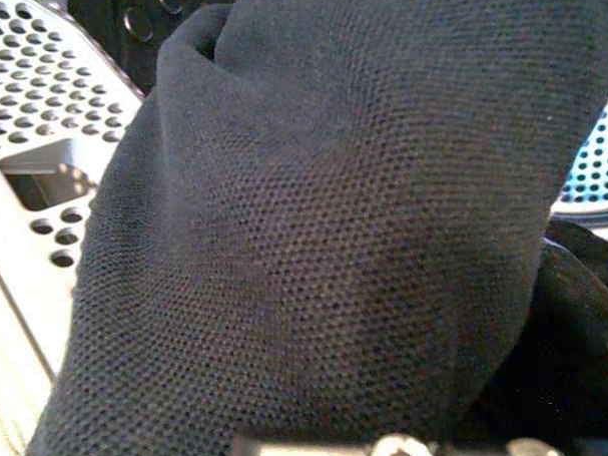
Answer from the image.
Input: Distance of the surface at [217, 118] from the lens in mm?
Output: 69 mm
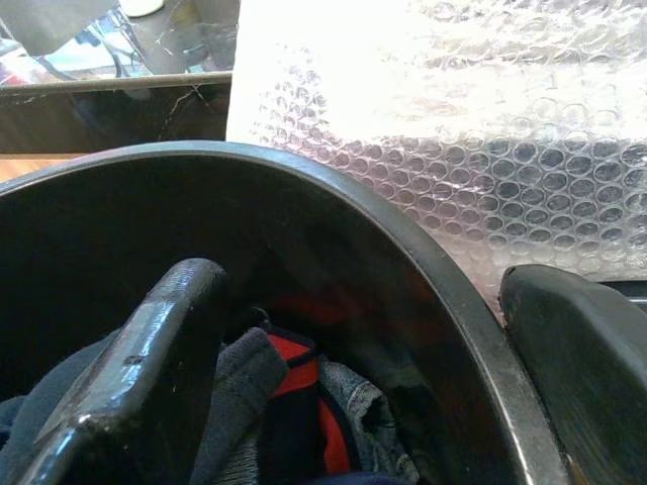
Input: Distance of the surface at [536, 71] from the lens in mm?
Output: 133 mm
